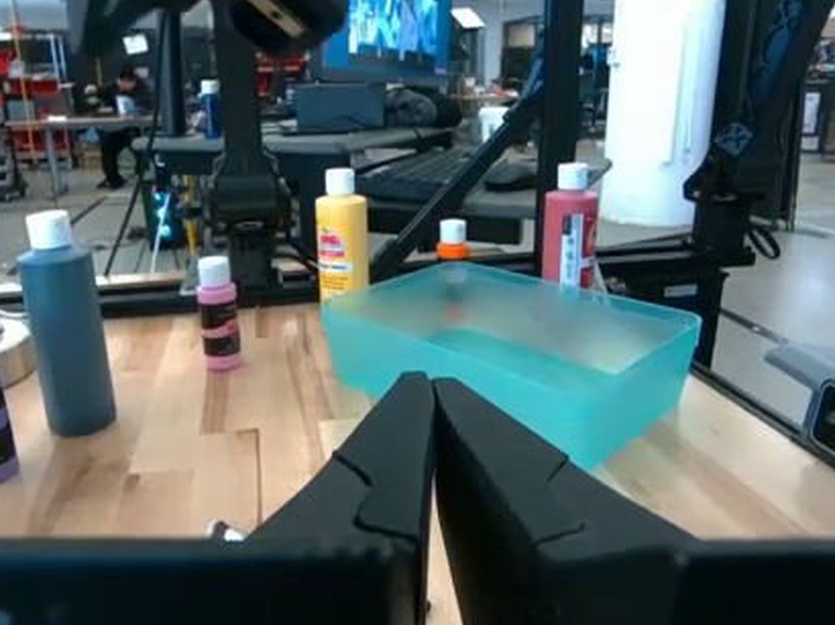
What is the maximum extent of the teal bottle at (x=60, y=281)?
Approximately 16.7 centimeters.
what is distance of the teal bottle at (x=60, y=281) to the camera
About 46.0 centimeters from the camera.
